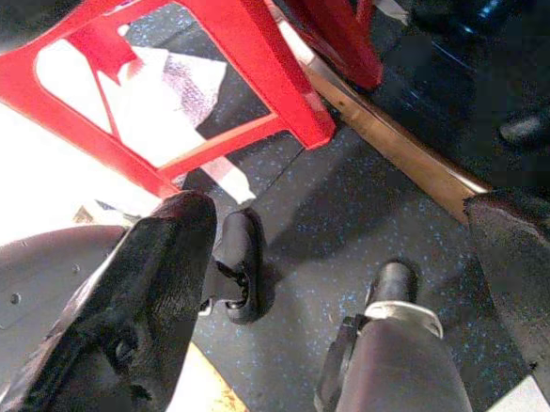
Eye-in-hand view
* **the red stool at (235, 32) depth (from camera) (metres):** 0.351
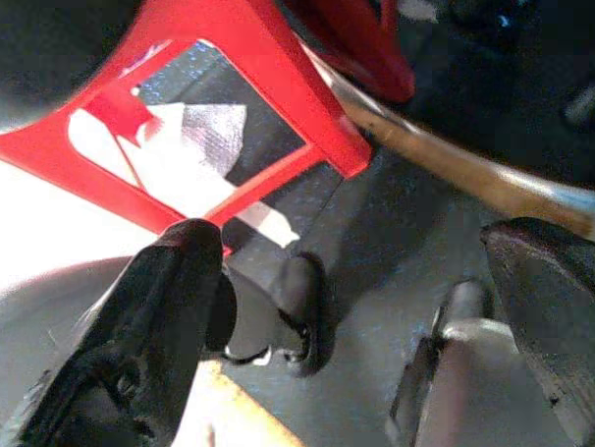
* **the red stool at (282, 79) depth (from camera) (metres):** 0.375
